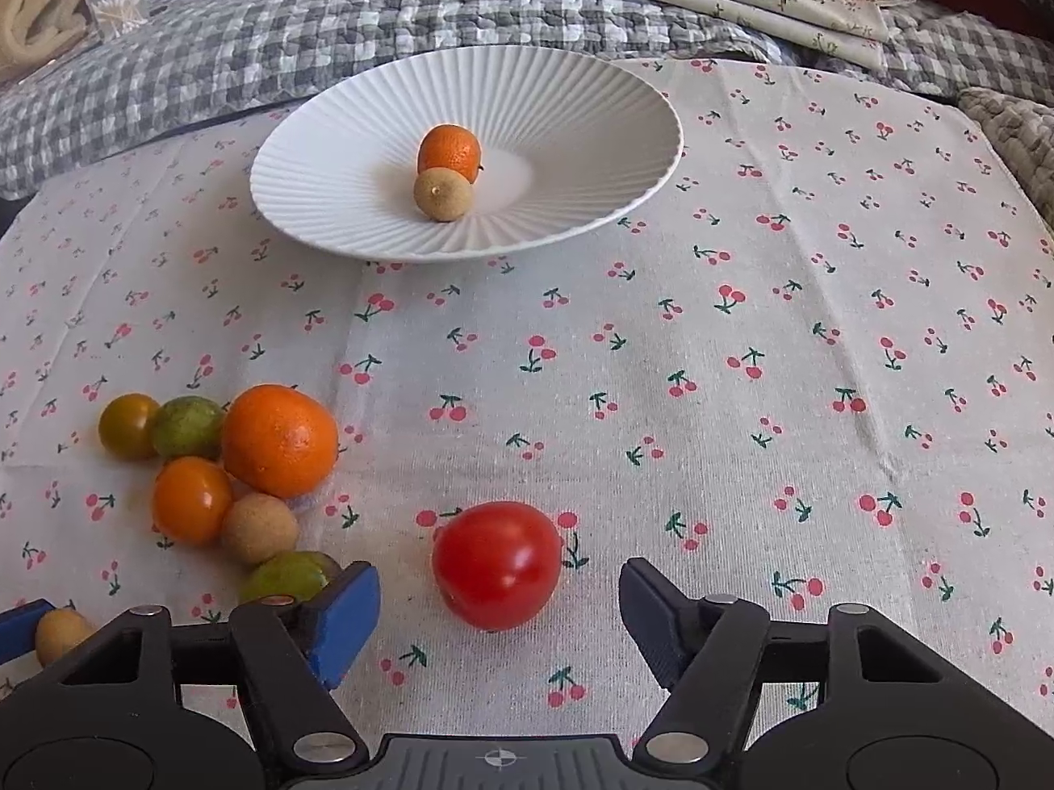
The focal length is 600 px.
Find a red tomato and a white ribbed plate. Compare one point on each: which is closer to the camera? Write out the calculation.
Red tomato: pixel (499, 552), depth ≈ 16.1 cm
White ribbed plate: pixel (579, 140), depth ≈ 29.2 cm
Depths: 16.1 < 29.2
Answer: red tomato
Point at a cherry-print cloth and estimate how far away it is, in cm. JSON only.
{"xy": [834, 369], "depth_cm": 21.7}
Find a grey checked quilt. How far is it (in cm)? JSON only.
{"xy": [269, 27], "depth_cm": 38.6}
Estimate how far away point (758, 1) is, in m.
0.345
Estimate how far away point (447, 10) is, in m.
0.375
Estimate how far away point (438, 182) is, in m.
0.257
